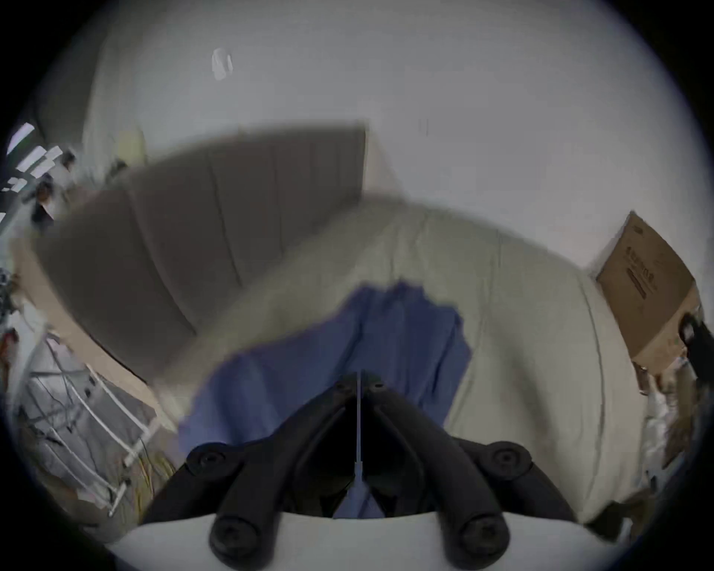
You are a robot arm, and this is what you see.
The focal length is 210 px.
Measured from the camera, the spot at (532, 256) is 70.6 cm away.
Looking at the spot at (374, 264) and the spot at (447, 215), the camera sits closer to the spot at (374, 264).
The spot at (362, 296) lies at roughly 45.4 cm from the camera.
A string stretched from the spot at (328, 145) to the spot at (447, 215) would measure 58.3 cm.
